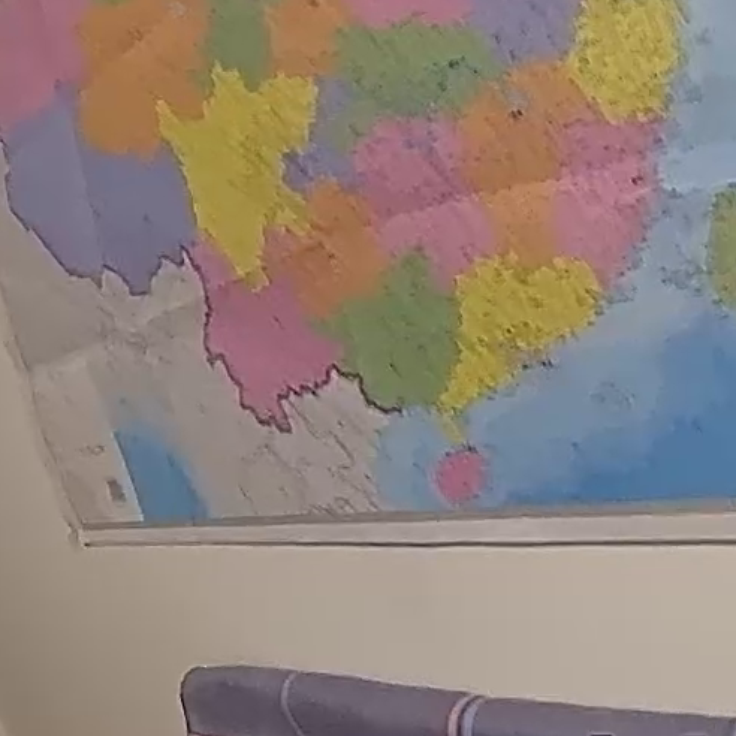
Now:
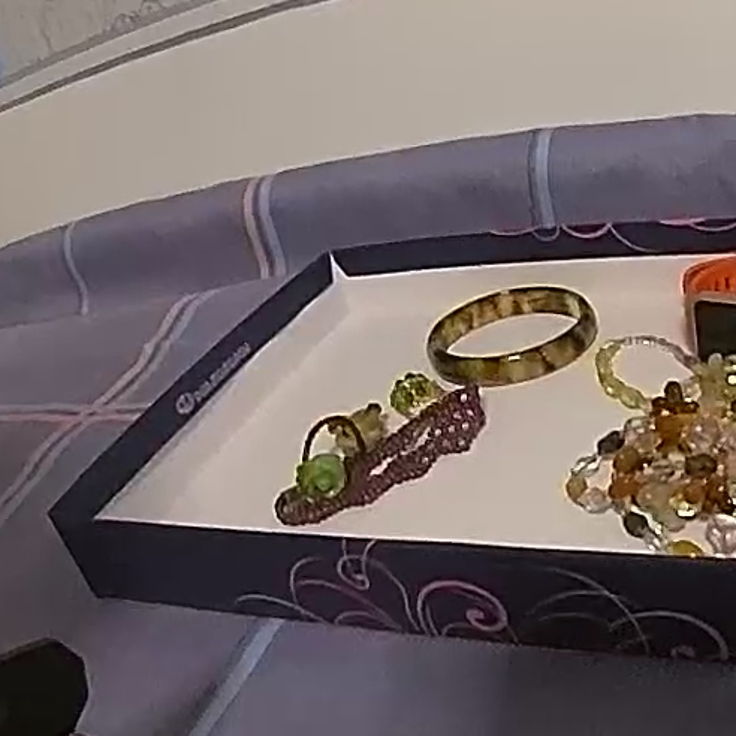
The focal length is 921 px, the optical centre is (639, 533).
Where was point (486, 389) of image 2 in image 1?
out of view
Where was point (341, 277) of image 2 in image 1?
out of view
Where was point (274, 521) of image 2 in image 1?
out of view
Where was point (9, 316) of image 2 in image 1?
[234, 734]
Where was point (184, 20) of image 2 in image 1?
[378, 529]
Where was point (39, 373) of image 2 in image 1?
out of view
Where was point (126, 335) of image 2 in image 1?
out of view
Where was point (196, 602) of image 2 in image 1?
out of view
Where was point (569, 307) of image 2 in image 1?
out of view
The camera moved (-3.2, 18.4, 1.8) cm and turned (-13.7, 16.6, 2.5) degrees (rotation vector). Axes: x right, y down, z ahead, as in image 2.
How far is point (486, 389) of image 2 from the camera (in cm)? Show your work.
In image 1: out of view, so can't triangulate
Depth: about 31.0 cm
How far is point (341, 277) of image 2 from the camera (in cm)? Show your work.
In image 1: out of view, so can't triangulate
Depth: about 37.6 cm
